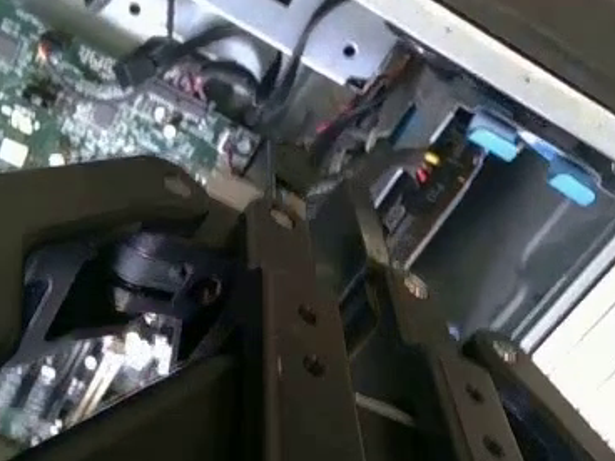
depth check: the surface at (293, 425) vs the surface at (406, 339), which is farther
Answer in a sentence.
The farther one is the surface at (406, 339).
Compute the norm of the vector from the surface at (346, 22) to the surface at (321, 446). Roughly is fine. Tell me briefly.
Looks like 21 cm.
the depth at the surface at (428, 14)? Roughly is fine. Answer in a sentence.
The camera is 18 cm from the surface at (428, 14).
